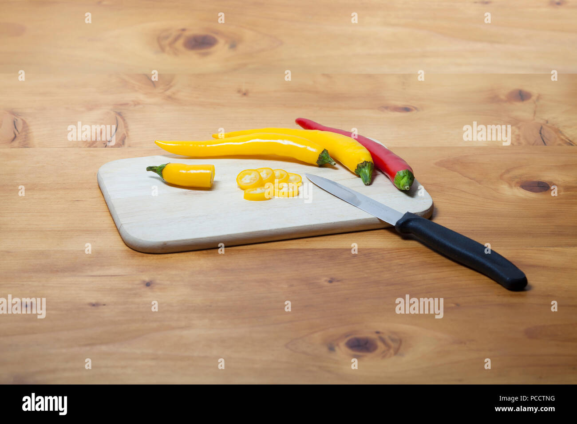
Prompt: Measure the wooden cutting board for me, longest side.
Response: 259 mm.

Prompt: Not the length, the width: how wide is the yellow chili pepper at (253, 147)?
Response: 20 mm.

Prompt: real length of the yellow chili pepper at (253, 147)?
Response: 156 mm.

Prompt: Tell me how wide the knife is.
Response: 18 mm.

